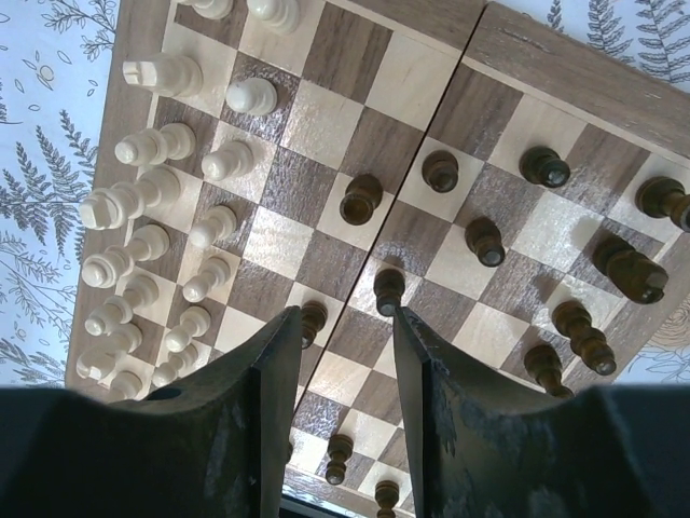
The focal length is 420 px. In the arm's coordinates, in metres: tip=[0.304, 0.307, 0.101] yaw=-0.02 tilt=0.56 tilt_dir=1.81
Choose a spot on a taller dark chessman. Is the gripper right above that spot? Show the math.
Taller dark chessman: at (631, 270)
Spot straight below the gripper: (366, 261)
Offset right in the picture ≈ 0.109 m
Offset up in the picture ≈ 0.009 m (measured in the arm's xy plane; from this camera angle, the point appears below the landing spot)
Picture right, in the arm's axes = (cos(yaw), sin(yaw)) = (cos(-0.02), sin(-0.02)) = (1.000, -0.020)
Picture up, in the arm's axes = (-sin(yaw), cos(yaw)) = (0.020, 1.000)
Move = offset right × picture right + offset up × picture up = 0.109 × (1.000, -0.020) + 0.009 × (0.020, 1.000) = (0.109, 0.007) m
Target = tip + move = (0.304, 0.307) + (0.109, 0.007) = (0.413, 0.314) m
Length of the move = √(0.109² + 0.007²) = 0.109 m
Lined up (within 0.02 m)? 0.109 ≥ 0.02, so no
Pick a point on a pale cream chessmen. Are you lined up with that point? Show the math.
Pale cream chessmen: at (101, 270)
Spot straight below the gripper: (366, 261)
Offset right in the picture ≈ -0.107 m
Offset up in the picture ≈ 0.008 m (measured in the arm's xy plane; from this camera angle, the point appears below the landing spot)
Picture right, in the arm's axes = (cos(yaw), sin(yaw)) = (cos(-0.02), sin(-0.02)) = (1.000, -0.020)
Picture up, in the arm's axes = (-sin(yaw), cos(yaw)) = (0.020, 1.000)
Move = offset right × picture right + offset up × picture up = -0.107 × (1.000, -0.020) + 0.008 × (0.020, 1.000) = (-0.107, 0.010) m
Target = tip + move = (0.304, 0.307) + (-0.107, 0.010) = (0.197, 0.317) m
Length of the move = √((-0.107)² + 0.010²) = 0.107 m
Lined up (within 0.02 m)? 0.107 ≥ 0.02, so no
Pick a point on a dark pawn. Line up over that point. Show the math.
Dark pawn: at (542, 167)
Spot straight below the gripper: (366, 261)
Offset right in the picture ≈ 0.070 m
Offset up in the picture ≈ 0.048 m
Picture right, in the arm's axes = (cos(yaw), sin(yaw)) = (cos(-0.02), sin(-0.02)) = (1.000, -0.020)
Picture up, in the arm's axes = (-sin(yaw), cos(yaw)) = (0.020, 1.000)
Move = offset right × picture right + offset up × picture up = 0.070 × (1.000, -0.020) + 0.048 × (0.020, 1.000) = (0.071, 0.047) m
Target = tip + move = (0.304, 0.307) + (0.071, 0.047) = (0.375, 0.354) m
Length of the move = √(0.071² + 0.047²) = 0.085 m
Lined up before moving (within 0.02 m)? 0.085 ≥ 0.02, so no
